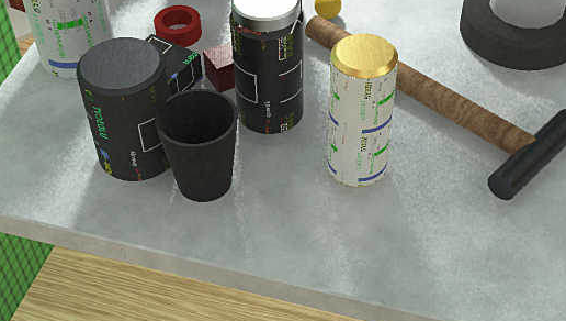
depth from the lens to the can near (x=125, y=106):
27 inches
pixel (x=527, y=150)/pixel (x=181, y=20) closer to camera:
pixel (x=527, y=150)
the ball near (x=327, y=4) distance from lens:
35 inches
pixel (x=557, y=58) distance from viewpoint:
33 inches
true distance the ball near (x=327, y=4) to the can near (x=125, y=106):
12 inches
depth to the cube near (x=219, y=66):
32 inches
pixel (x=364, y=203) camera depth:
29 inches
